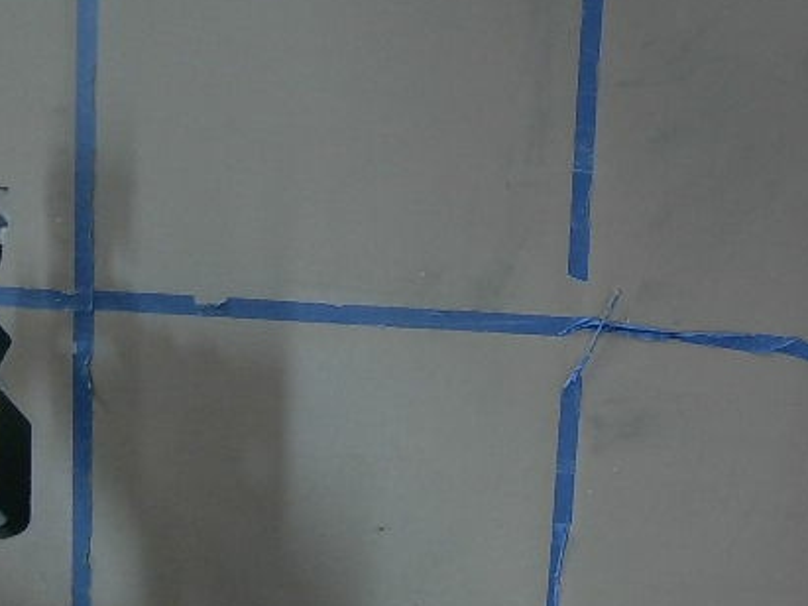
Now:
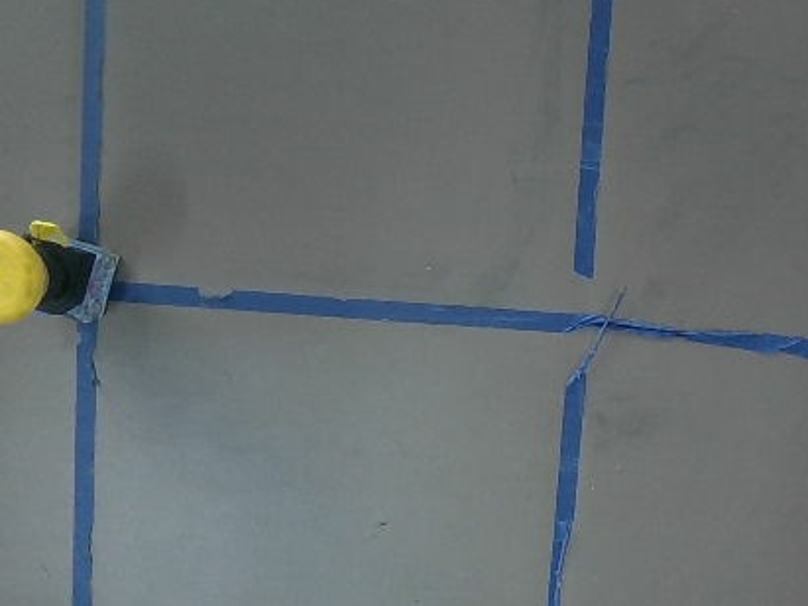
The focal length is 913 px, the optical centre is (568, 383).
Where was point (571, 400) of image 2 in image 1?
[567, 403]
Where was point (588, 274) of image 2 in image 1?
[583, 277]
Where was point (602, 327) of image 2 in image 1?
[597, 330]
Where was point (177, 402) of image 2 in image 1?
[174, 410]
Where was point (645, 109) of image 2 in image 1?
[637, 112]
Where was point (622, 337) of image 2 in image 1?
[617, 340]
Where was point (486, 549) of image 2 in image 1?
[484, 553]
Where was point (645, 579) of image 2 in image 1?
[644, 581]
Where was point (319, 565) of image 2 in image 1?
[318, 571]
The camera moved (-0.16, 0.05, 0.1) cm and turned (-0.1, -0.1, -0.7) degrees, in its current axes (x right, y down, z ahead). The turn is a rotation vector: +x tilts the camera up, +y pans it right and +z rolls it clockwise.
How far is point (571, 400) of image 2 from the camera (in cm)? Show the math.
In image 1: (567, 403)
Lens distortion: small
With the camera's turn undone = (567, 403) rotated by (0.1, 0.1, 0.7) degrees = (568, 401)
Shift in x = 568 - 571 = -3 px, too small to triangulate
Depth by eye ≈ 45.8 cm
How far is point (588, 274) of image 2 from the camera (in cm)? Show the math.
In image 1: (583, 277)
Lens distortion: small
With the camera's turn undone = (583, 277) rotated by (0.1, 0.1, 0.7) degrees = (586, 276)
Shift in x = 586 - 588 = -2 px, too small to triangulate
Depth by eye ≈ 45.1 cm
